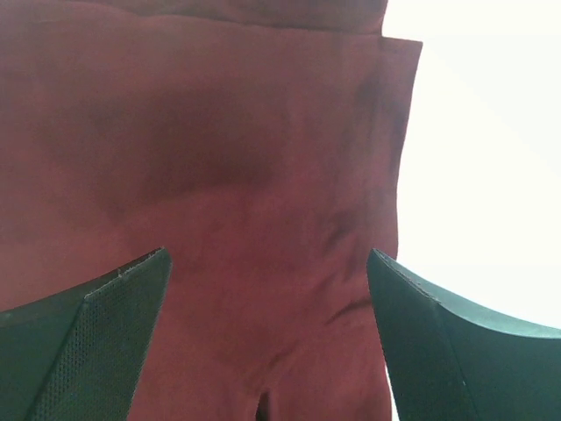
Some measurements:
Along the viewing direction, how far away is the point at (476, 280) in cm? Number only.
27.5

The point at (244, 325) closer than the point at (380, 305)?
No

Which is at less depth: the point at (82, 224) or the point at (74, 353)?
point at (74, 353)

